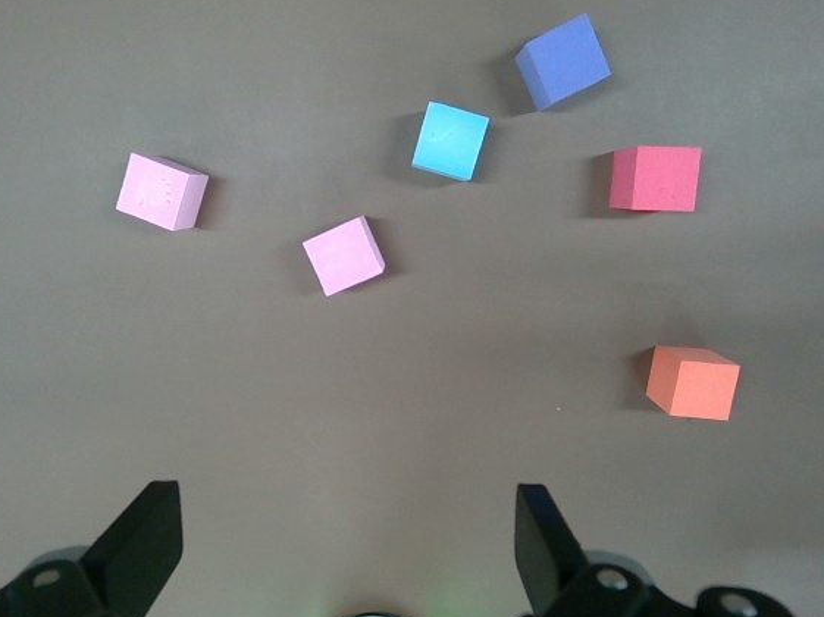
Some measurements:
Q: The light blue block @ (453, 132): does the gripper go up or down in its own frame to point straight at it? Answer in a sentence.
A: Move up.
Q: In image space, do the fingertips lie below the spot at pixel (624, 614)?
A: No.
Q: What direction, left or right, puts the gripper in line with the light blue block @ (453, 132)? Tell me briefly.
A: Looks like right.
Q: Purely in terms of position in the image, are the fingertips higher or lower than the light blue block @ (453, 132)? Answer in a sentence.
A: The fingertips are lower in the image.
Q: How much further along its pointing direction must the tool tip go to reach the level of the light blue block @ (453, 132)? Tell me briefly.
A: Around 15.7 in forward.
